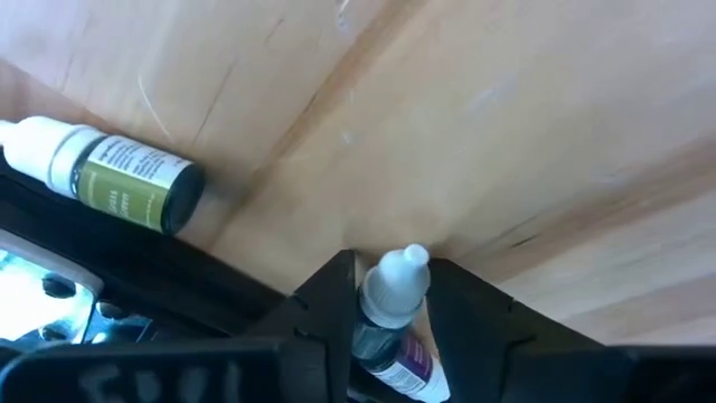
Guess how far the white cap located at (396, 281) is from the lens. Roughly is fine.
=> 10 cm
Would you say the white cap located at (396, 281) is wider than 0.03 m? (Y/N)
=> N
